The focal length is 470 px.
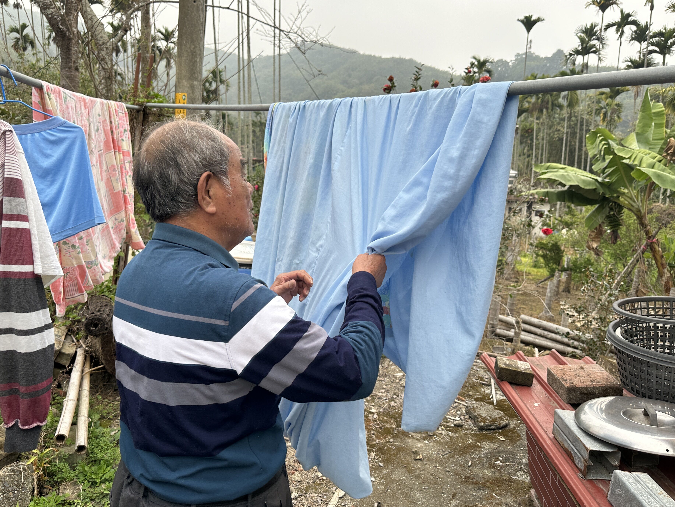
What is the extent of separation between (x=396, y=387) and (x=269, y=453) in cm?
326

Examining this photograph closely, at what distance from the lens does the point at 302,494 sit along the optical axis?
305 centimetres

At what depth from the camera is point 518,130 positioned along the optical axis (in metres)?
34.2

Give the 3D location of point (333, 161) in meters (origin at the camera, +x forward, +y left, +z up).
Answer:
(1.72, 0.01, 0.33)

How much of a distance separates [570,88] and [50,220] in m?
2.14

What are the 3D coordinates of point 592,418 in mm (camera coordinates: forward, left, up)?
(1587, -845, -544)

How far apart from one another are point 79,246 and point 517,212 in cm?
815

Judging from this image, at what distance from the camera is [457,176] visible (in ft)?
4.30

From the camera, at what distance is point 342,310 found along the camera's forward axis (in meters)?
1.47

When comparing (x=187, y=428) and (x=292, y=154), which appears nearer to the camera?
(x=187, y=428)

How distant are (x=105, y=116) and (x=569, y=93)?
33.1m

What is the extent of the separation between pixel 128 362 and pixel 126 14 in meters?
6.48

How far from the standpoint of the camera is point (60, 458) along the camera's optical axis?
309 centimetres

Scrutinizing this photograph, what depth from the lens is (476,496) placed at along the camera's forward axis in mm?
3076

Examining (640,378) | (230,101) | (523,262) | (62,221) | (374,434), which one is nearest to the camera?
(640,378)

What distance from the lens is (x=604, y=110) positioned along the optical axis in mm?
31476

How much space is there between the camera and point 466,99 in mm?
1340

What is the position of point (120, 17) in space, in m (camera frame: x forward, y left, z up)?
(7.40, 3.45, 3.73)

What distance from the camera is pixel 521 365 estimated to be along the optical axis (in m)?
2.43

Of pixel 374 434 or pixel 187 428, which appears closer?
pixel 187 428

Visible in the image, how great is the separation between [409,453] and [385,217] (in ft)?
8.66

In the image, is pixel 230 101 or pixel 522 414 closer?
pixel 522 414

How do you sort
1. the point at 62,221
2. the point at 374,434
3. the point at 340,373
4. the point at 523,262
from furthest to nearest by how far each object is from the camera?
the point at 523,262 > the point at 374,434 > the point at 62,221 > the point at 340,373
